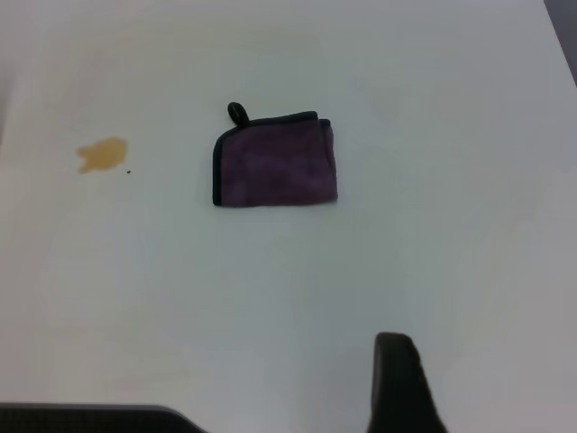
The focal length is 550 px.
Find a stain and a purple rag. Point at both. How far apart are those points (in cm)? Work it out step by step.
Stain: at (106, 153), depth ≈ 59.7 cm
Purple rag: at (275, 161), depth ≈ 57.5 cm
Offset in the image plane ≈ 18.3 cm
Depth offset = 59.7 - 57.5 = 2.2 cm
Distance = √(offset in the image plane² + depth offset²) = √(18.3² + 2.2²) = 18.4 cm
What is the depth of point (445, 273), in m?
0.517
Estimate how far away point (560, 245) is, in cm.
53.3
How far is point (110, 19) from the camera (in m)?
0.718
